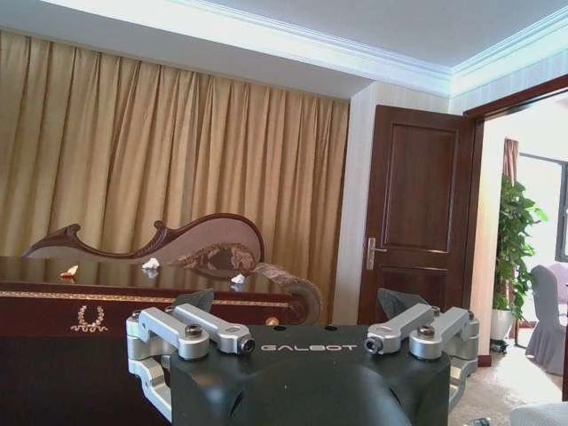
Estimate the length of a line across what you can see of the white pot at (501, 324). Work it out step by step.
Actual size ≈ 29.5 cm
Edges: (501, 339), (503, 309)
Apparent size = sqrt((503 - 501)^2 + (339 - 309)^2) = 30 px
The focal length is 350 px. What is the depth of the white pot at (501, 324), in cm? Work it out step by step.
Depth = focal length * actual size / apparent size = 350 * 29.5 / 30 = 344.2 cm
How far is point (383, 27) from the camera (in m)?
2.475
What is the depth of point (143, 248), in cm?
256.0
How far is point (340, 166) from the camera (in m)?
3.622
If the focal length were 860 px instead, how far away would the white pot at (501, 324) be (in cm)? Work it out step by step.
Depth = focal length * actual size / apparent size = 860 * 29.5 / 30 = 845.7 cm
